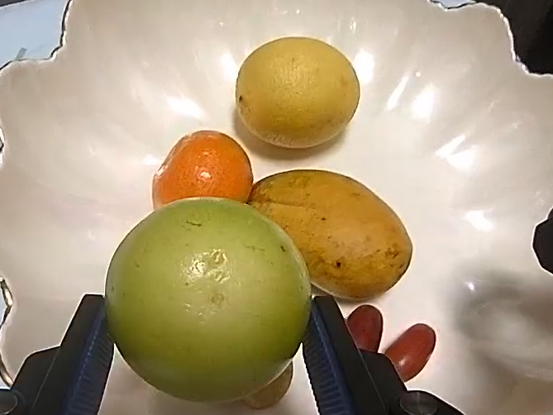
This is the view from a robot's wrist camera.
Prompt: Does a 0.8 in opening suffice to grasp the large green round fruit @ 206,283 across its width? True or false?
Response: False.

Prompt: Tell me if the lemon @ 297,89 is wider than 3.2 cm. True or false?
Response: True.

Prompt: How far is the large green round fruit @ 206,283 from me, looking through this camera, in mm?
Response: 96 mm.

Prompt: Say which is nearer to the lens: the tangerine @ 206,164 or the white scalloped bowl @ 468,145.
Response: The tangerine.

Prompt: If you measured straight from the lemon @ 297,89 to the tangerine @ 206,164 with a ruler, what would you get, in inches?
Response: 2.2 in.

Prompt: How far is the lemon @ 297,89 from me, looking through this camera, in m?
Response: 0.221 m.

